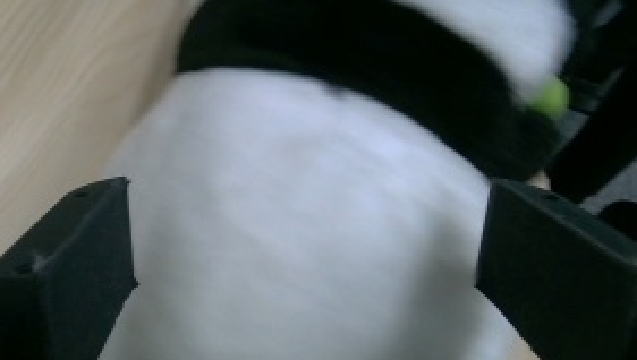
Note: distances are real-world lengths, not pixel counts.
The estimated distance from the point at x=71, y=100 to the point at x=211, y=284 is 154mm.
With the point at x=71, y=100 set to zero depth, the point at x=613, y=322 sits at -148mm.
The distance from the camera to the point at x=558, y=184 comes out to 549mm.
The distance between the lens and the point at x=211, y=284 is 118mm.
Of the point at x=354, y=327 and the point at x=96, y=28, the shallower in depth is the point at x=354, y=327.
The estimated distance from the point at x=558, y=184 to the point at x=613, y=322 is 518mm.
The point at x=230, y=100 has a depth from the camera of 133mm.
